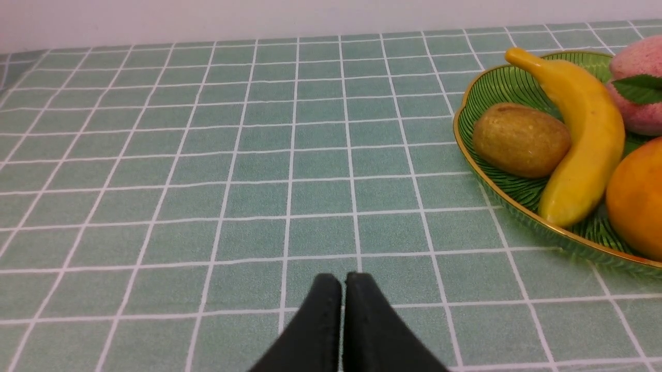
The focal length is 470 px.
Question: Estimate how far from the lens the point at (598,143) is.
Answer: 12.3 inches

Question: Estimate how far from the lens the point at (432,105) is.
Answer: 17.0 inches

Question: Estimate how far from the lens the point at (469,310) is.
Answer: 10.6 inches

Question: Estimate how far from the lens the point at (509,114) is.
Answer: 13.2 inches

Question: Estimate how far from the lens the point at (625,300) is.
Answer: 10.7 inches

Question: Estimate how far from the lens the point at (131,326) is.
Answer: 10.6 inches

